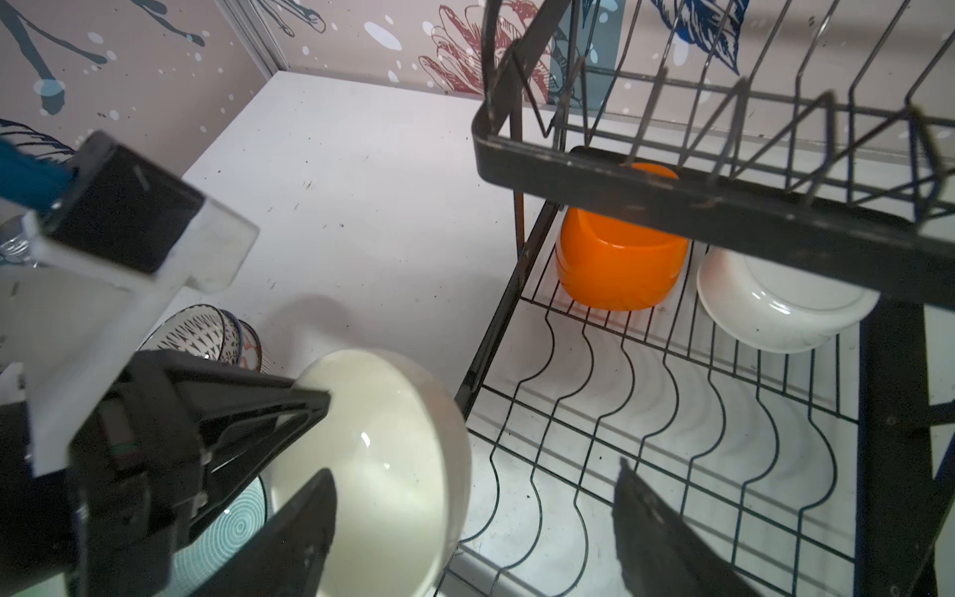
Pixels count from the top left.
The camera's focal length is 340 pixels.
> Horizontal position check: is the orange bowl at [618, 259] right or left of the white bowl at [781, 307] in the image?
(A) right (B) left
(B)
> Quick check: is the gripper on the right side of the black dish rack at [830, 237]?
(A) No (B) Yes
(A)
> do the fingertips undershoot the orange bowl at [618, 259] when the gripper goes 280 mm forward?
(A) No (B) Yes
(A)
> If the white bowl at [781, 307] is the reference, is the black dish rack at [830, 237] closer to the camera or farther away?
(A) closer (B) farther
(A)
